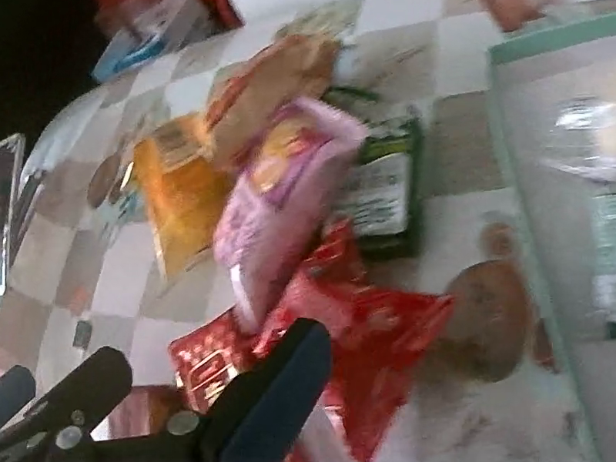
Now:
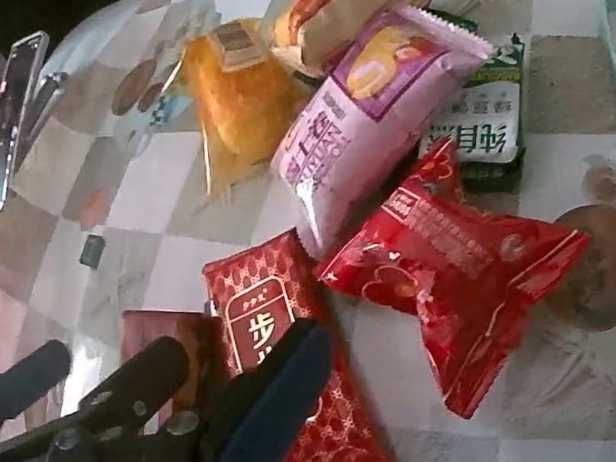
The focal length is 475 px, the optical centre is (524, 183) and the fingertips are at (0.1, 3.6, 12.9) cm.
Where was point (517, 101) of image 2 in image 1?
[409, 171]
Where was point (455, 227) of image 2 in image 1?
[332, 306]
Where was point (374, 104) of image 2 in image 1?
[274, 196]
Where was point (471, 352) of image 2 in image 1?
[365, 409]
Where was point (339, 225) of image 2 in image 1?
[264, 303]
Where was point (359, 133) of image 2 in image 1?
[267, 223]
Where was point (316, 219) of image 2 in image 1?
[246, 298]
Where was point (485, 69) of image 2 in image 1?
[376, 146]
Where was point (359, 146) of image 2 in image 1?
[269, 234]
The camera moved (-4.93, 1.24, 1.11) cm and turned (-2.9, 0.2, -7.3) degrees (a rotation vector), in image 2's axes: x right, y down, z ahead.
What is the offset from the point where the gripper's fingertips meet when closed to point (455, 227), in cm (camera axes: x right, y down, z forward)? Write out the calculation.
Same point in image 1: (332, 306)
Lens distortion: too large to triangulate
Estimated depth ≈ 13.7 cm
Right of the camera = (x - centre x) * depth / focal length = (455 - 524) * 13.7 / 475 = -2.0 cm
Down from the camera = (y - centre y) * depth / focal length = (227 - 183) * 13.7 / 475 = 1.3 cm
From the fingertips = (right, down, depth) - fingertips = (-2.0, 1.3, 13.7) - (0.1, 3.6, 12.9) = (-2.1, -2.3, 0.8) cm
Would closing now pinch that exact spot? no
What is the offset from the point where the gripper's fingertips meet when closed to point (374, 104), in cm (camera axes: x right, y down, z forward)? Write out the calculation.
Same point in image 1: (274, 196)
Lens distortion: too large to triangulate
Estimated depth ≈ 17.0 cm
Right of the camera ≈ -5.6 cm
Down from the camera ≈ -3.0 cm
From the fingertips = (right, down, depth) - fingertips = (-5.6, -3.0, 17.0) - (0.1, 3.6, 12.9) = (-5.7, -6.6, 4.1) cm
Would closing now pinch that exact spot? no
